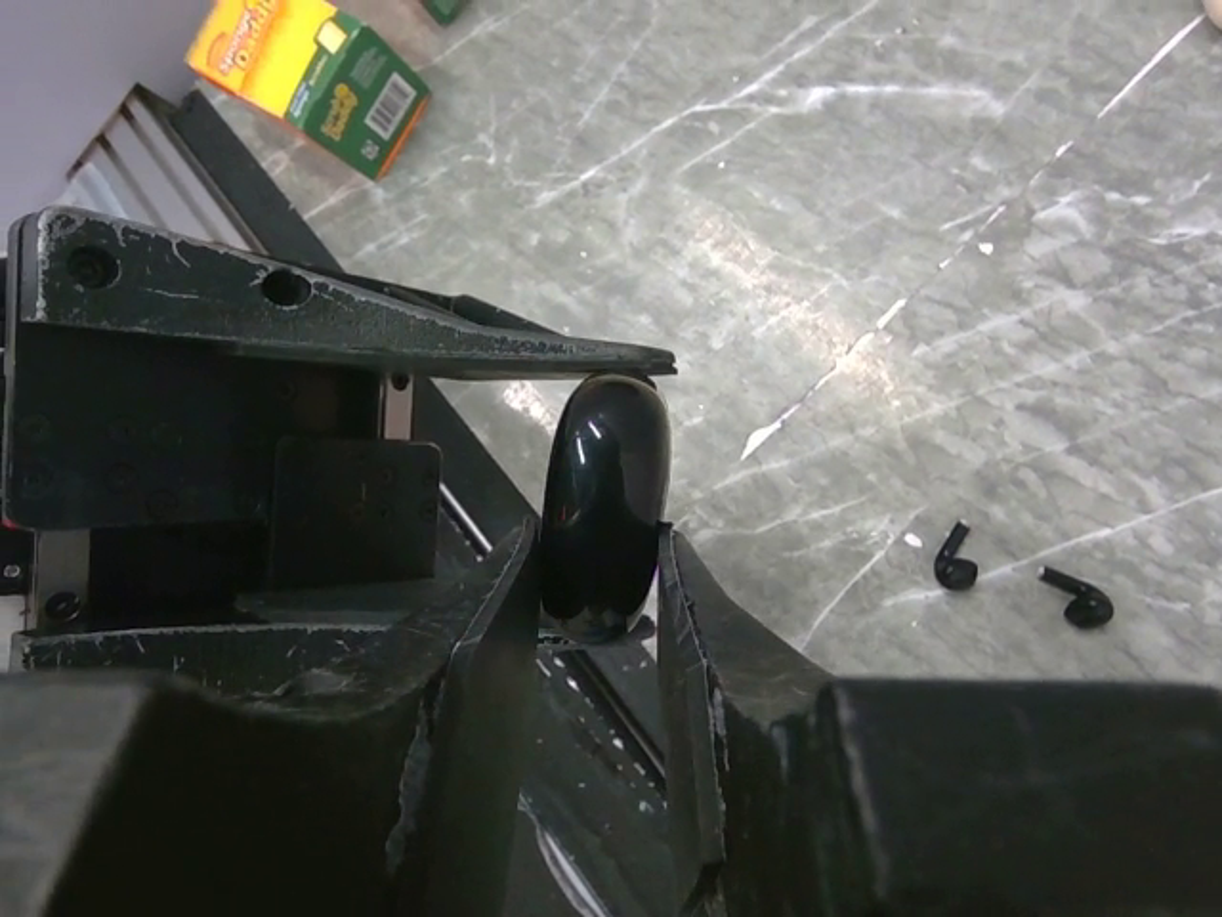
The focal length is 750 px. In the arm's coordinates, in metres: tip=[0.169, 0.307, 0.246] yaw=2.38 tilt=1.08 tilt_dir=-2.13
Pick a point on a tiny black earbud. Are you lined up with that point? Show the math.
Tiny black earbud: at (957, 572)
Where the gripper would land if it went straight down: (598, 547)
Offset right in the image ≈ 0.072 m
Offset up in the image ≈ -0.002 m
Image right, in the arm's axes = (cos(yaw), sin(yaw)) = (cos(2.38), sin(2.38)) = (-0.724, 0.690)
Image up, in the arm's axes = (-sin(yaw), cos(yaw)) = (-0.690, -0.724)
Move = offset right * image right + offset up * image up = 0.072 * (-0.724, 0.690) + (-0.002) * (-0.690, -0.724) = (-0.051, 0.051) m
New position = tip + move = (0.169, 0.307) + (-0.051, 0.051) = (0.118, 0.358) m
Distance to move = sqrt((-0.051)^2 + 0.051^2) = 0.072 m
Lined up (within 0.02 m)? 0.072 >= 0.02, so no
